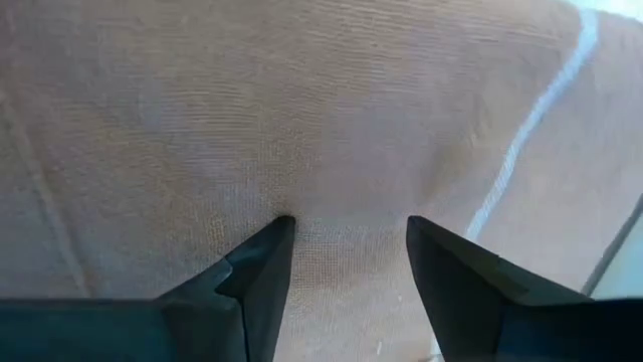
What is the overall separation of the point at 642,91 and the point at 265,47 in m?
0.153

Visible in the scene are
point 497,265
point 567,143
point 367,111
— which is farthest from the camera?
point 567,143

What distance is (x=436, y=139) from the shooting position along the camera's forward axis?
0.366ft

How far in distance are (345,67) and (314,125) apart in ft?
0.060

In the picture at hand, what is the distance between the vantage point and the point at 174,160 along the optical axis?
0.293ft

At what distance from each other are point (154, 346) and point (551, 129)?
0.147 meters

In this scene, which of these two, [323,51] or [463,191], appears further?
[463,191]

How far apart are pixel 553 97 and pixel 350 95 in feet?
0.267

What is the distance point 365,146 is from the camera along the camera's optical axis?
0.104 m

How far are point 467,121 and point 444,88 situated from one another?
0.016 meters

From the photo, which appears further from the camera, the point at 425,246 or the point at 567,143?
the point at 567,143

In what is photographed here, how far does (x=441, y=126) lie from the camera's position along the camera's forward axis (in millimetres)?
110

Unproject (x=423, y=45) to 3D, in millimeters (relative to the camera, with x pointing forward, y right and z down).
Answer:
(96, 31, -40)

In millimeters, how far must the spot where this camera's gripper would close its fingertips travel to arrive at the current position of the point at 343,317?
53

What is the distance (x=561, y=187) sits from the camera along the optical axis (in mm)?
143

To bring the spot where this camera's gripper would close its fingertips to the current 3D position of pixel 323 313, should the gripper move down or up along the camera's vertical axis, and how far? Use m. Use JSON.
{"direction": "down", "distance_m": 0.037}

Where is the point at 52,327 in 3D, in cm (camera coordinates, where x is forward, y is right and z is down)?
(3.4, -2.8, 1.5)

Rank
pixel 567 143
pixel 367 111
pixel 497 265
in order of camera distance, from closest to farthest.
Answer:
pixel 497 265 → pixel 367 111 → pixel 567 143

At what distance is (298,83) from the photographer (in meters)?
0.090

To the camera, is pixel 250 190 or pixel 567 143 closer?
pixel 250 190

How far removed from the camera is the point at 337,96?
0.311ft

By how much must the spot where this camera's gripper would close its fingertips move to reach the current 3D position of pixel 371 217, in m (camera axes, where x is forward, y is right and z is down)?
(0.013, 0.008, -0.005)

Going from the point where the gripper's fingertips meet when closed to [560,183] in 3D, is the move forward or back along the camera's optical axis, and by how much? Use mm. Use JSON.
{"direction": "forward", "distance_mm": 33}

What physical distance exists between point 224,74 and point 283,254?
0.163 feet

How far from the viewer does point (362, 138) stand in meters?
0.103

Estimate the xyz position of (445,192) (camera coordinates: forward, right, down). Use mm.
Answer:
(125, 48, 5)

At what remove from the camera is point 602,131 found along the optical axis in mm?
136
